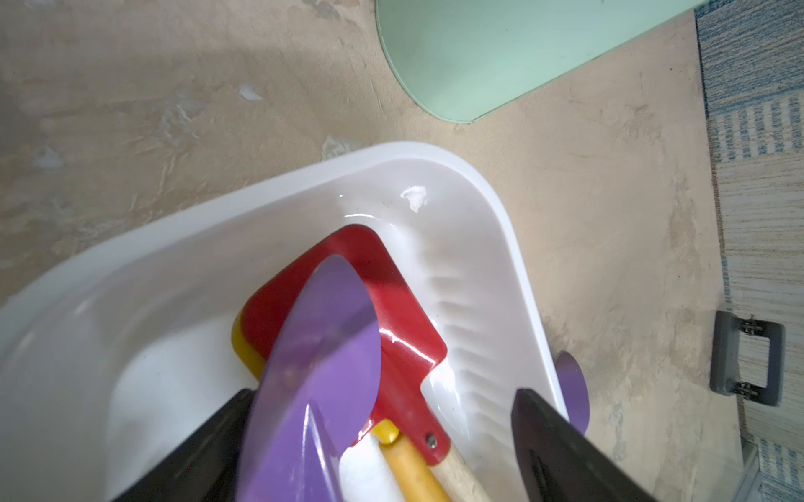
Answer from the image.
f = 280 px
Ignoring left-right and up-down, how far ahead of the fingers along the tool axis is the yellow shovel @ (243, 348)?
approx. 1.9 centimeters

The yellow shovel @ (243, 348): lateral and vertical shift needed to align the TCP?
left: 5.7 centimeters, up: 0.4 centimeters

